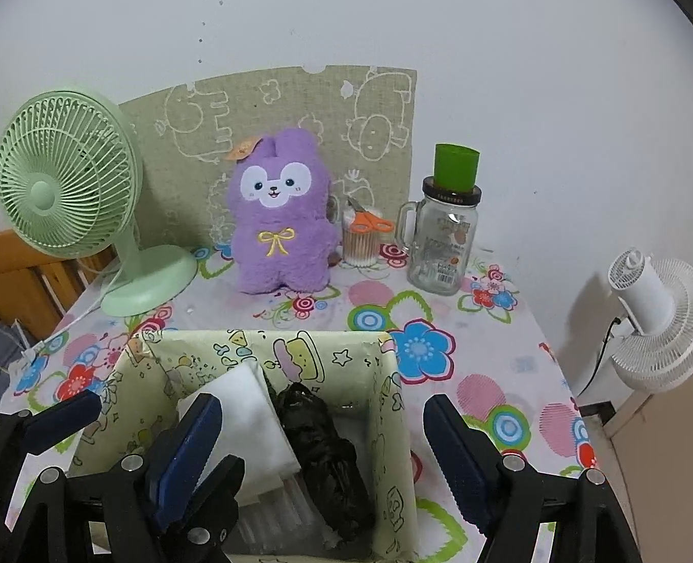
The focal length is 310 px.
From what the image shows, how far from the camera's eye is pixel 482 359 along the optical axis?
12.37 inches

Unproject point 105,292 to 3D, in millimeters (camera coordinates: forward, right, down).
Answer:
(363, -353, 7)

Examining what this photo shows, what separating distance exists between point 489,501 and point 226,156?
1.628 ft

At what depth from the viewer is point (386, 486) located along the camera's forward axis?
0.453ft

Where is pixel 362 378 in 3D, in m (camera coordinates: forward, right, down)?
(0.224, 0.013, 0.071)

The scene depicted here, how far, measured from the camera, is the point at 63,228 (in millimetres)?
237

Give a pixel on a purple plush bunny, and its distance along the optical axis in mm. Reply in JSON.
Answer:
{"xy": [278, 216], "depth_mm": 367}

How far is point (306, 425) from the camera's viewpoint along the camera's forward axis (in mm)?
190

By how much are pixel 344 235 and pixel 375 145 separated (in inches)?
5.70

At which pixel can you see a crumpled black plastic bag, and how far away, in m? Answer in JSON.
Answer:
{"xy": [324, 450], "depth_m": 0.174}

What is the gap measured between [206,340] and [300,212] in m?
0.216

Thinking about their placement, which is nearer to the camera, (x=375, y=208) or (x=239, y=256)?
(x=239, y=256)

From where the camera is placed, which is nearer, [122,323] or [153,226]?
[122,323]

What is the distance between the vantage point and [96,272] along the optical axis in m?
0.468

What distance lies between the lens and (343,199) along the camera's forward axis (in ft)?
1.562

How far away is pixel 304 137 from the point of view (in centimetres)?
40.0

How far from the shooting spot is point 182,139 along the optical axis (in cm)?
40.6

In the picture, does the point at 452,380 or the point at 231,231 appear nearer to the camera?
the point at 452,380

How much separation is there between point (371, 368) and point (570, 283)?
0.592 metres
